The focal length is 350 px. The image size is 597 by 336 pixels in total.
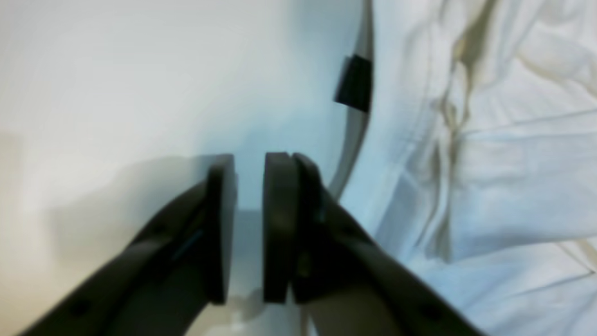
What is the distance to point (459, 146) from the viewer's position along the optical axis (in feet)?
0.528

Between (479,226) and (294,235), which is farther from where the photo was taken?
(479,226)

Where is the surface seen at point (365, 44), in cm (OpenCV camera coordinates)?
(3.0, -5.6, 16.8)

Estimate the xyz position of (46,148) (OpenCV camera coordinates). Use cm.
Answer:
(-10.0, -0.8, 13.0)

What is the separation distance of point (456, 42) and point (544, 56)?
4.7cm

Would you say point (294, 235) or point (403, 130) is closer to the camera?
point (294, 235)

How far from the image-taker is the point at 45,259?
13.2 cm

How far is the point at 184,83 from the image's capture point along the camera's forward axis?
14.6 cm

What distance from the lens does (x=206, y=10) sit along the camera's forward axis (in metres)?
0.147

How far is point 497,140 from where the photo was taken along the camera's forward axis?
16.7 cm

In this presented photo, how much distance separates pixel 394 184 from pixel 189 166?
0.089 m

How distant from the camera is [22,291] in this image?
13.0cm

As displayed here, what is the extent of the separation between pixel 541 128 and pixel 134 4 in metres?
0.189

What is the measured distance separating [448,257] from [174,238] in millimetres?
132

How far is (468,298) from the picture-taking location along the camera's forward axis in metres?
0.169

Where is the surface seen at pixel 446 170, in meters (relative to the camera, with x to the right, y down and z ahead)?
(0.064, 0.001, 0.160)

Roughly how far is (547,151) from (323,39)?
0.387 ft

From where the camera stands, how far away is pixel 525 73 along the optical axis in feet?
0.567

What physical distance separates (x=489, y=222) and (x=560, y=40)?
0.302 ft

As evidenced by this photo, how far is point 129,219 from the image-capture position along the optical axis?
142mm
